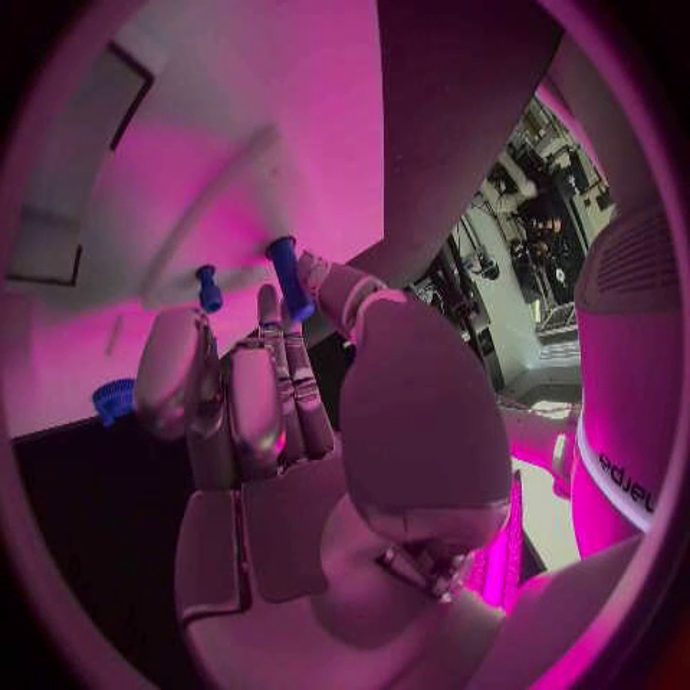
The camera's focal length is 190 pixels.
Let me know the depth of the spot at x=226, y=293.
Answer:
13.1 cm.
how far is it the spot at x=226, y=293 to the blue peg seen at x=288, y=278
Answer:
5.7 cm.
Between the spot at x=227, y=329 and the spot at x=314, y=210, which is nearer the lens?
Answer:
The spot at x=314, y=210.
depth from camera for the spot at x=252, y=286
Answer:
14.6 cm.
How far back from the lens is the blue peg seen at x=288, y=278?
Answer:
11.5 cm.
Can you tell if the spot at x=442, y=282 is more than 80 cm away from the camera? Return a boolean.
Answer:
False
